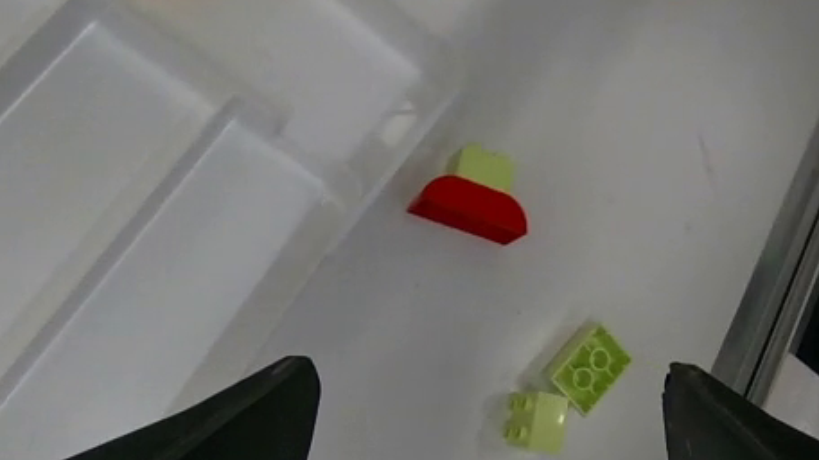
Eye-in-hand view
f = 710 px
Q1. If a tag for the gripper must sit beside it facing away from the lime curved brick at (588, 365), should it go on the gripper's left or right side?
A1. left

Q2. As seen from the camera, a string stretched from the lime curved brick at (588, 365) to the gripper would run in which direction, right or left?
A2. left

